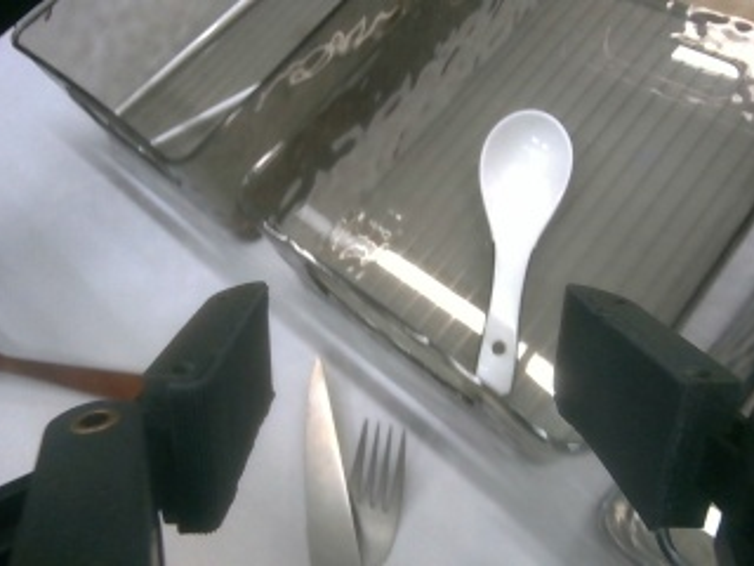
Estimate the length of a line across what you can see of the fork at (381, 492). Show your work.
Physical size ~ 2.3 cm
Endpoints: (349, 492), (401, 492)
Size in pixels = 401 - 349 = 52 px
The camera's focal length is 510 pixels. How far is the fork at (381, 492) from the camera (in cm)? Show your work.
Distance = focal length * physical size / size in pixels = 510 * 2.3 / 52 = 22.6 cm
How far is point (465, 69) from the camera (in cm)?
29.0
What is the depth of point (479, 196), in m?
0.265
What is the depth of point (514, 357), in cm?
21.9
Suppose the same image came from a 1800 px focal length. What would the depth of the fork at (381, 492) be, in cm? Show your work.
Distance = focal length * physical size / size in pixels = 1800 * 2.3 / 52 = 79.6 cm
